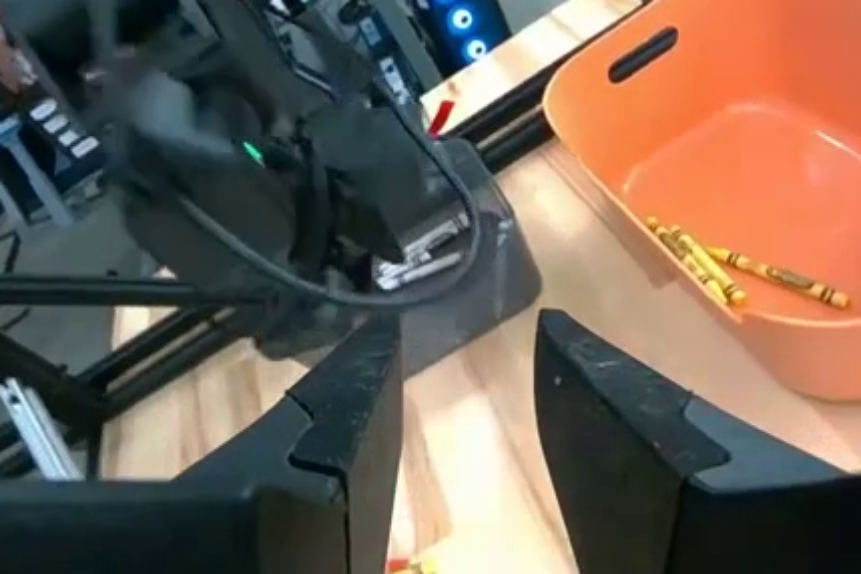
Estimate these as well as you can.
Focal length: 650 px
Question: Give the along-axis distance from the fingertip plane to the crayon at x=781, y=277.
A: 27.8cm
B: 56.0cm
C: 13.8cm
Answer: A

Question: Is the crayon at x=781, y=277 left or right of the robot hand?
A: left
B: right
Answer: B

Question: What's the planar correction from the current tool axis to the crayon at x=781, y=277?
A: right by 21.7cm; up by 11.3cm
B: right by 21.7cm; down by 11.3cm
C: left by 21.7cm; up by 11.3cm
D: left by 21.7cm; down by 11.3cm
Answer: B

